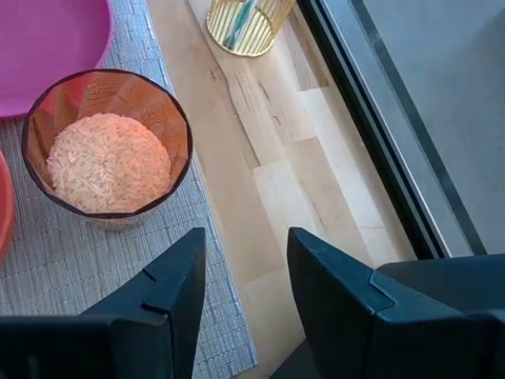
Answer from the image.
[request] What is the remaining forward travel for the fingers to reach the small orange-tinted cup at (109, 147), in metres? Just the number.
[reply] 0.12
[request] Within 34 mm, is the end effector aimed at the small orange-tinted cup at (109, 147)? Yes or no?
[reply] No.
